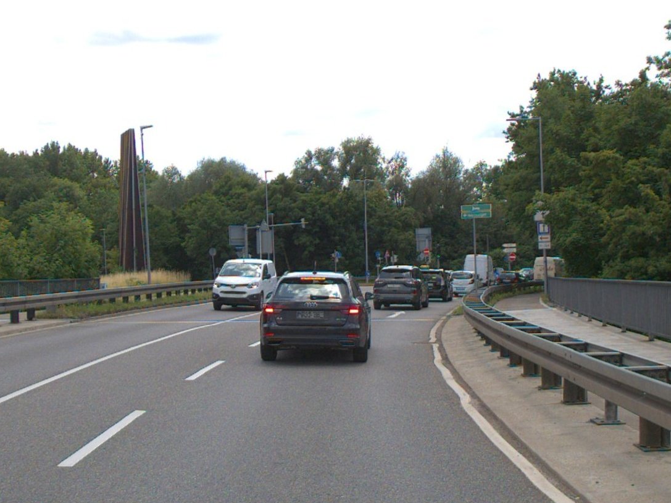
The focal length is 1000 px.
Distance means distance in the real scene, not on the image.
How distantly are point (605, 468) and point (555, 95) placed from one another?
4795cm

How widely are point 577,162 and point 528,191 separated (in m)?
5.85

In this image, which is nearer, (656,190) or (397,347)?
(397,347)

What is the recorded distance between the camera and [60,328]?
25.1m

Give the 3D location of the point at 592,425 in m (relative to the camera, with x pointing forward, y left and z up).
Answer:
(9.05, -2.31, -1.49)

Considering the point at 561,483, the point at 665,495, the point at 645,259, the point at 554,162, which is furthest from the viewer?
the point at 554,162

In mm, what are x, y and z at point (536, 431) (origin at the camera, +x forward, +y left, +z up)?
(9130, -1826, -1564)

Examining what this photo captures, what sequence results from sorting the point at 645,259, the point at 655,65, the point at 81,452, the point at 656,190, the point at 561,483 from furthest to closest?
the point at 655,65
the point at 656,190
the point at 645,259
the point at 81,452
the point at 561,483

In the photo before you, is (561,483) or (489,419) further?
(489,419)

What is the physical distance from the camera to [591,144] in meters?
46.5

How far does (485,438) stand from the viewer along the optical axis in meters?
9.12

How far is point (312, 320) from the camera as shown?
50.3 ft

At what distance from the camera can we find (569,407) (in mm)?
10246

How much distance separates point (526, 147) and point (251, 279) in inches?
914

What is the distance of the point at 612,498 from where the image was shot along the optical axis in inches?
255

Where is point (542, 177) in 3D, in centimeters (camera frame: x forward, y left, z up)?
(5220, -1065, 364)

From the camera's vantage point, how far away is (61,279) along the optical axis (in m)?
37.5

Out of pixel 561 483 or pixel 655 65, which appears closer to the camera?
pixel 561 483

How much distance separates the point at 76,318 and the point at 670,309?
16937 millimetres

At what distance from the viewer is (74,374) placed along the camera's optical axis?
1419 cm

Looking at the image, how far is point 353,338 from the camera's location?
50.7 ft

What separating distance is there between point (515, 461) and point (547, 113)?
1871 inches

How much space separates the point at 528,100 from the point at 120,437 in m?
48.2
